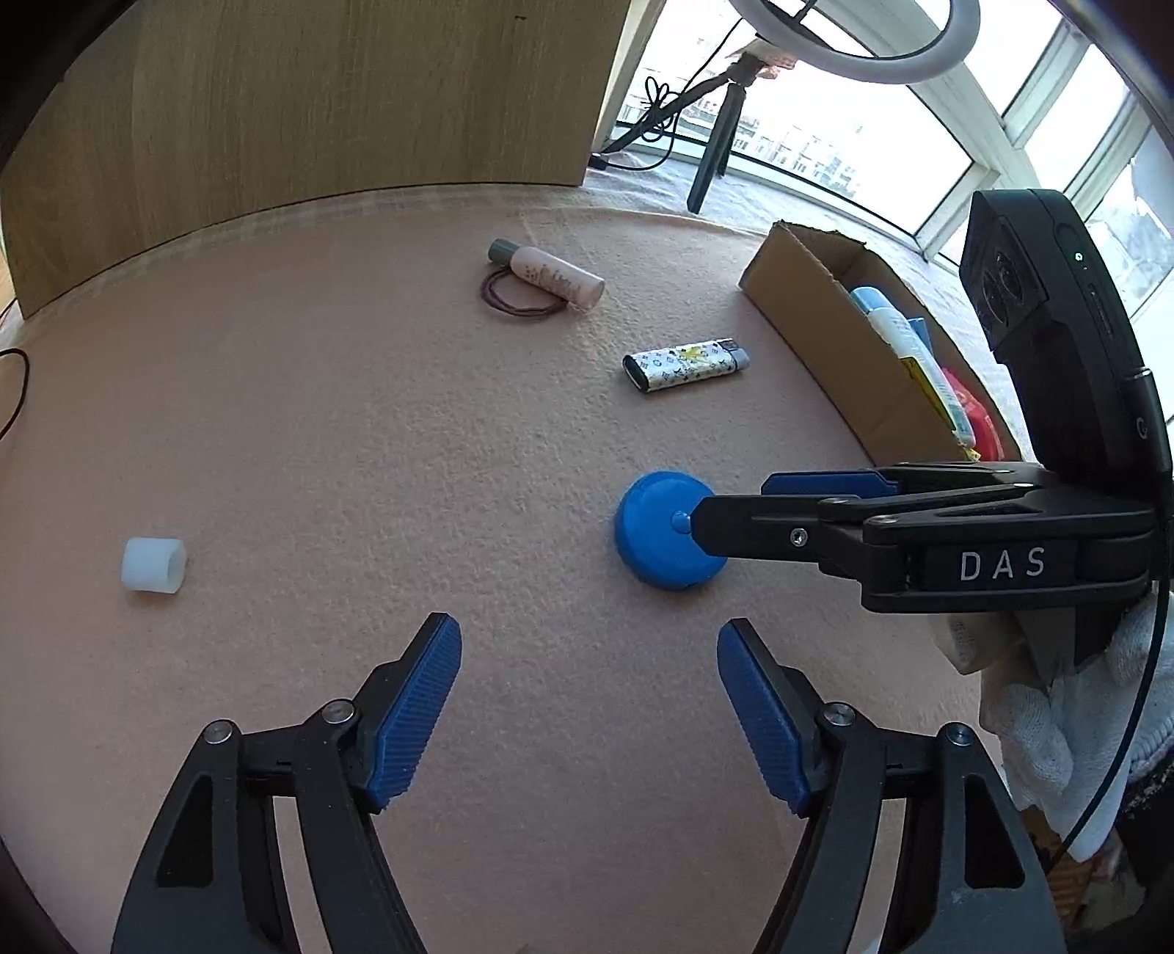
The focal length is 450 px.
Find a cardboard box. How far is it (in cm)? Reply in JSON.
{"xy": [797, 279], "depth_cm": 25.4}
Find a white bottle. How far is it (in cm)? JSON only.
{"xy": [536, 266], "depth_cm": 22.4}
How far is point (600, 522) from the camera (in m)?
0.182
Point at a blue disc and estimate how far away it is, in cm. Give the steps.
Location: (654, 541)
Edge pixels: (654, 471), (679, 589)
Apparent size = sqrt((679 - 654)^2 + (589 - 471)^2) = 121 px
Physical size: about 4.8 cm
Depth = focal length * physical size / apparent size = 450 * 4.8 / 121 = 17.9 cm
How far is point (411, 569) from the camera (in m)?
0.152
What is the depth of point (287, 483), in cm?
15.0
